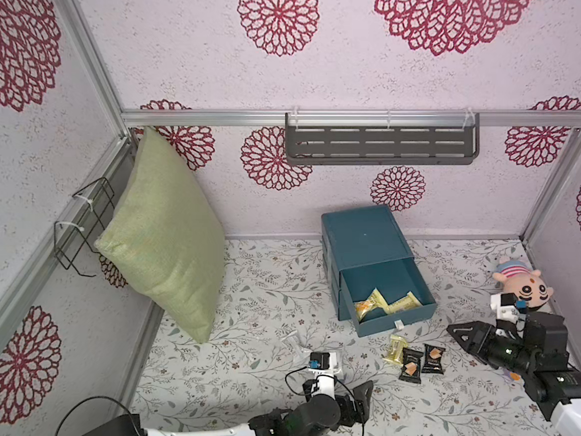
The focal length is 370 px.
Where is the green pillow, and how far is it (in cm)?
(177, 259), 86.5 cm
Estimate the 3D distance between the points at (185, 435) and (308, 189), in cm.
80.8
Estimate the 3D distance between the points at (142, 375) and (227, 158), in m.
0.626
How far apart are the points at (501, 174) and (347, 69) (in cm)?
56.0
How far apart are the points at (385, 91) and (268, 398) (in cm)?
80.5
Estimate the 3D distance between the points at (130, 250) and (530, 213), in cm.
115.8
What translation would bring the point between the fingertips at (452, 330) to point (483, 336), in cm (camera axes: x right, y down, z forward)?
2.4, -0.5, -10.6
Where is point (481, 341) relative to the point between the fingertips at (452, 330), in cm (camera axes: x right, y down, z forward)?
2.1, 0.4, -10.8
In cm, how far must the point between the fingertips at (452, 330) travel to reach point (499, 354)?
12.9
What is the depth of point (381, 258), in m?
0.894
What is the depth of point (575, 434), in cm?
52.2
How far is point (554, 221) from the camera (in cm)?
115.1
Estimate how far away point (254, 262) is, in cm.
117.6
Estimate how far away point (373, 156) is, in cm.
95.8
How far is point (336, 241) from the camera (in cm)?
92.3
